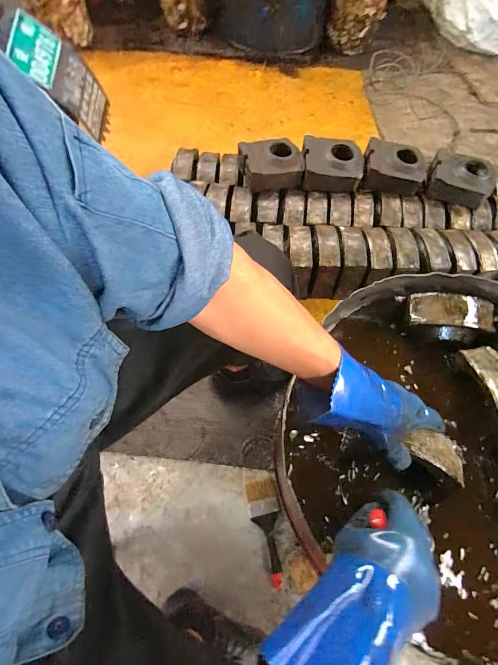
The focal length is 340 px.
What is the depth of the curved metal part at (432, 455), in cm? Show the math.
Edges: (404, 438), (464, 474)
Real size parallel to the image plane: about 10.0 cm
Apparent size = sqrt((464 - 404)^2 + (474 - 438)^2) = 70 px
Distance = focal length * real size / apparent size = 340 * 10.0 / 70 = 48.6 cm
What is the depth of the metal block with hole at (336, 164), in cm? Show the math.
Edges: (304, 164), (364, 164)
Real size parallel to the image plane: about 19.0 cm
Apparent size = 364 - 304 = 60 px
Distance = focal length * real size / apparent size = 340 * 19.0 / 60 = 107.7 cm
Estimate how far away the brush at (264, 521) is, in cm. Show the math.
Edges: (257, 476), (280, 589)
Real size parallel to the image plane: about 25.3 cm
Apparent size = sqrt((280 - 257)^2 + (589 - 476)^2) = 115 px
Distance = focal length * real size / apparent size = 340 * 25.3 / 115 = 74.8 cm
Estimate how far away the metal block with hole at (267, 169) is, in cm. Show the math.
Edges: (240, 165), (304, 165)
Real size parallel to the image plane: about 20.2 cm
Apparent size = 304 - 240 = 64 px
Distance = focal length * real size / apparent size = 340 * 20.2 / 64 = 107.3 cm
